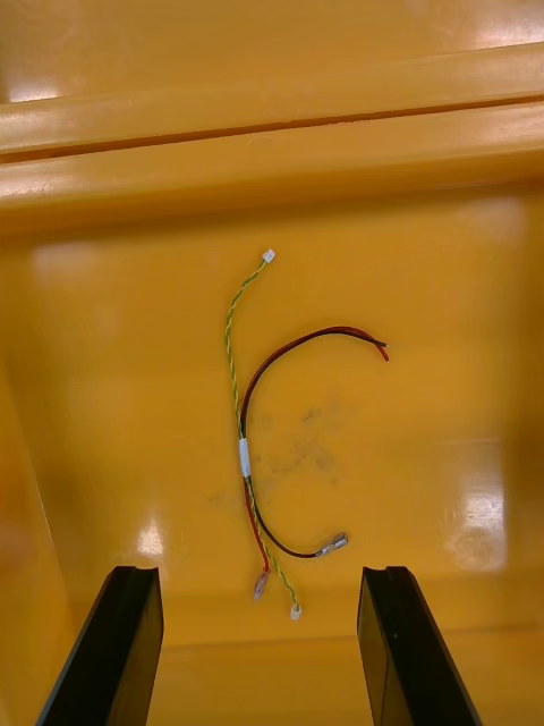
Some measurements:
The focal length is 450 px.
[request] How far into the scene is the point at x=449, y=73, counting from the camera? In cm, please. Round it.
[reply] Approximately 14 centimeters
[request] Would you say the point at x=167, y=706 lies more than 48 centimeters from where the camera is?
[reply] No
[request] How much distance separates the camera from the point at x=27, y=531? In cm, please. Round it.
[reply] Approximately 26 centimeters
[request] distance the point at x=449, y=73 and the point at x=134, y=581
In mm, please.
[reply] Approximately 171 millimeters
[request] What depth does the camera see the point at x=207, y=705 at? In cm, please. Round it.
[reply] Approximately 26 centimeters
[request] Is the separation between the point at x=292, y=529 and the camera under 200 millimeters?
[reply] No
